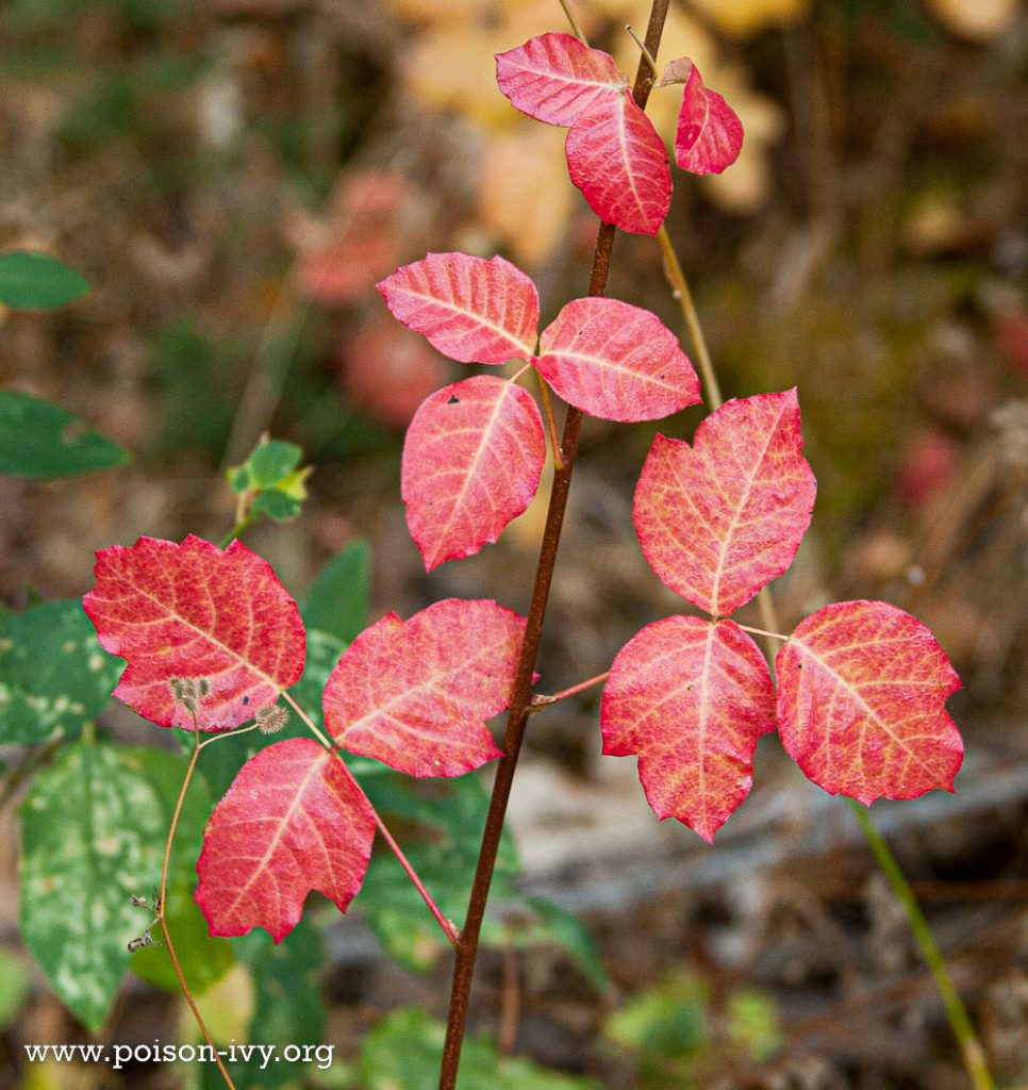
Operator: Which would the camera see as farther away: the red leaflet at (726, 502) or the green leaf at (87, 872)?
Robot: The green leaf is more distant.
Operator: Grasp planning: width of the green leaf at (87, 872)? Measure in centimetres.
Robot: Maybe 3.7 centimetres.
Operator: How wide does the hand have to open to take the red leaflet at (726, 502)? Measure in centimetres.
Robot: About 3.9 centimetres.
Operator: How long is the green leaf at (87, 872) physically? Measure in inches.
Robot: Somewhere around 2.9 inches.
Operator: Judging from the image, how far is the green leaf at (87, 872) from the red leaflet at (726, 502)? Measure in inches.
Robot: Around 8.0 inches.
